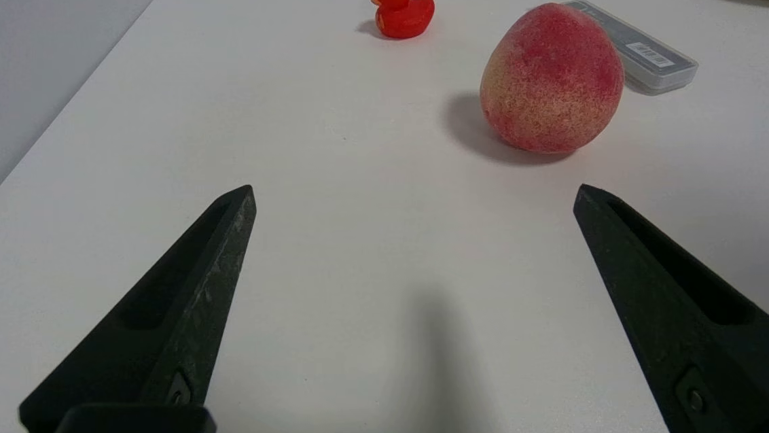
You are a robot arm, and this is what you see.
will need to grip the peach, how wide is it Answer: 7.2cm.
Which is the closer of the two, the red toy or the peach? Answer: The peach.
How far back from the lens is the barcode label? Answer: 30.8cm.
